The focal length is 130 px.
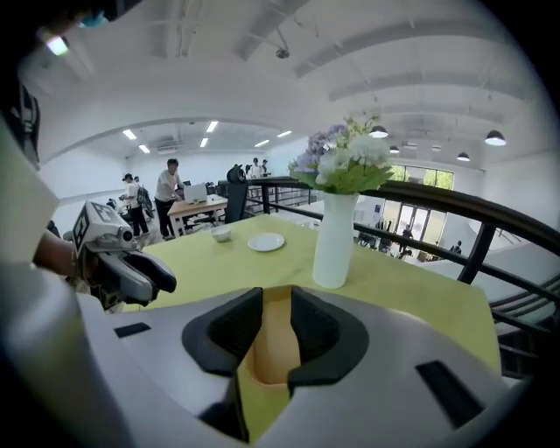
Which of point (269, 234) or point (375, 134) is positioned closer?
point (269, 234)

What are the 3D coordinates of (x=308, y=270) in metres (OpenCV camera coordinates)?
(0.088, 0.149, 0.379)

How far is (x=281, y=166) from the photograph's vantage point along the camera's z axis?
4.867 meters

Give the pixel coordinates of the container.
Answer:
[270,350]

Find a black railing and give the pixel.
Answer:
[454,210]

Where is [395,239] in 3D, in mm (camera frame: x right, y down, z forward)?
(513, 79, 473)

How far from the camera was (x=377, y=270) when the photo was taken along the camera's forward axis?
0.341m

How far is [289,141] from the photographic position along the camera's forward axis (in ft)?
15.720

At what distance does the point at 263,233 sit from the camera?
0.650 m

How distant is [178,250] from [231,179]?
953mm

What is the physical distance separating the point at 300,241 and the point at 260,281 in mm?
259

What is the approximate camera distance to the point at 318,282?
323 mm

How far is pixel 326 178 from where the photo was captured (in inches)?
8.08

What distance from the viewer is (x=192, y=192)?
161.6 centimetres

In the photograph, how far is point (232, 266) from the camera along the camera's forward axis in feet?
1.358

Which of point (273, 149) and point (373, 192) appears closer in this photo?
point (373, 192)

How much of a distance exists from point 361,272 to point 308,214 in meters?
0.537

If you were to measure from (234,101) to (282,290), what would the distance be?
2.951m

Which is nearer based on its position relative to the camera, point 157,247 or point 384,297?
point 384,297
